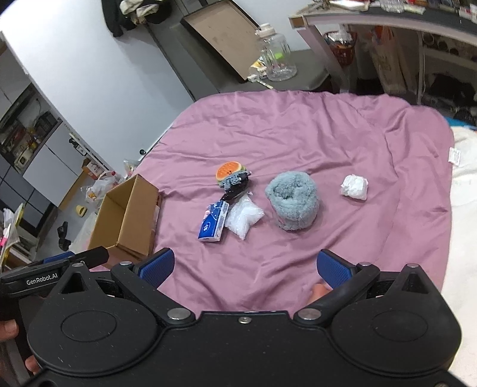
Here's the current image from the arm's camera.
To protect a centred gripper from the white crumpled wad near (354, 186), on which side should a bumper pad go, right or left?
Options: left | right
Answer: right
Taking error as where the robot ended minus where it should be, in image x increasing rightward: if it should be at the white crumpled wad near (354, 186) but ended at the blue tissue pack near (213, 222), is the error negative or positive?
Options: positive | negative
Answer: negative
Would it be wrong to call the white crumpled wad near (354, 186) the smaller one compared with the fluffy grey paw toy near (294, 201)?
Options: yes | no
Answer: no
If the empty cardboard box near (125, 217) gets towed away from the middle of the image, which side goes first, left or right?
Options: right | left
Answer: left
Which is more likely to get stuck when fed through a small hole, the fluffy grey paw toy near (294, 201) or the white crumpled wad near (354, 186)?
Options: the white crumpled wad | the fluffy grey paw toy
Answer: the fluffy grey paw toy
